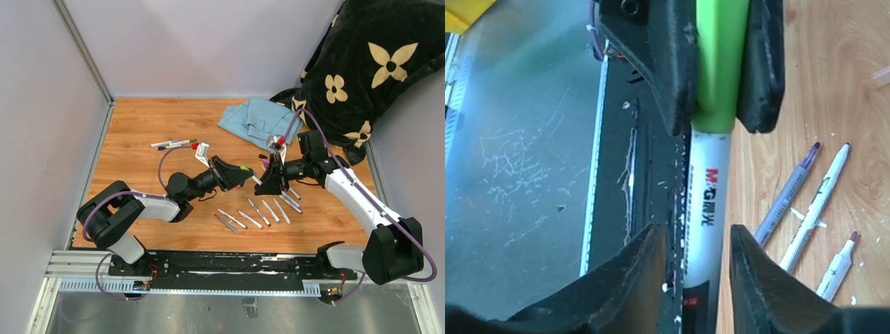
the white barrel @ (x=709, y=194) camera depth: 10.4 centimeters
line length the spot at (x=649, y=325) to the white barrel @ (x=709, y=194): 3.8 centimeters
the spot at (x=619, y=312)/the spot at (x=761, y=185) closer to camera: The spot at (x=619, y=312)
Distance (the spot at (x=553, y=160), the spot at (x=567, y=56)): 16.8 centimeters
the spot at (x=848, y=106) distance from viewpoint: 34.3 centimeters
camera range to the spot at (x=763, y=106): 9.1 centimeters
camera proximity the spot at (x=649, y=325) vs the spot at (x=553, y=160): The spot at (x=649, y=325)
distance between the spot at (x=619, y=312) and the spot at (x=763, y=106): 5.0 centimeters
